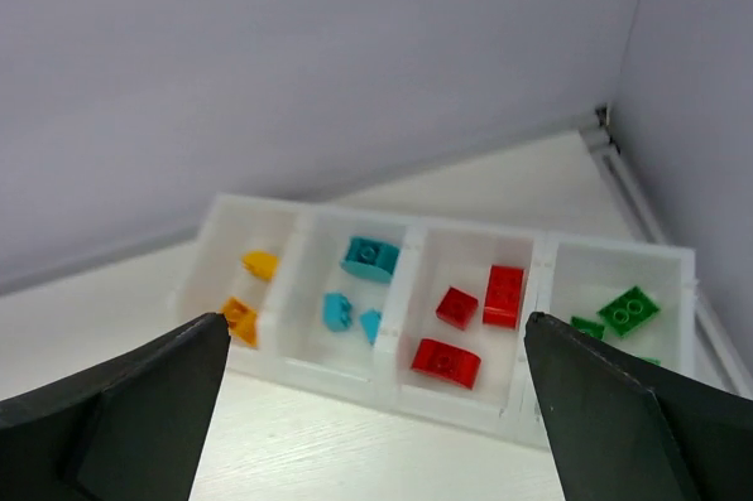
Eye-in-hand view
### How far must I push the gripper forward so the fingertips line up with the green brick seen at (632, 309), in mm?
181

### Sideways adjustment for the green brick seen at (632, 309), in mm?
right: 238

